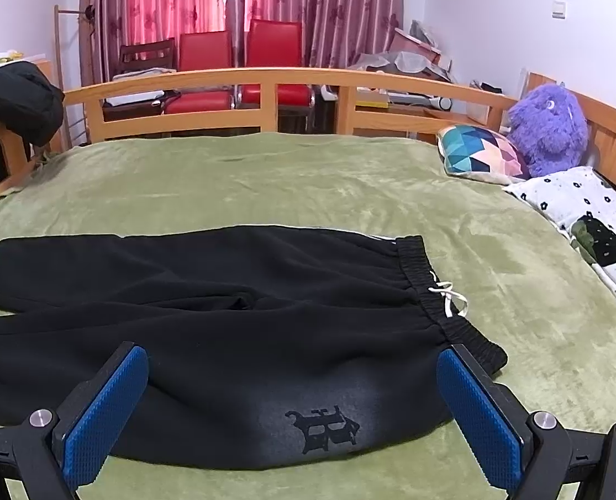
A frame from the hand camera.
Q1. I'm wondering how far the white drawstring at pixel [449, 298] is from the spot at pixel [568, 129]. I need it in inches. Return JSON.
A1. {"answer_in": 37.2}

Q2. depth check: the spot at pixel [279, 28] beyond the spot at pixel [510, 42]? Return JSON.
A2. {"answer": true}

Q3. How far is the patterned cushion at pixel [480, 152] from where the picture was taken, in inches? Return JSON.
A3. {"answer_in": 39.0}

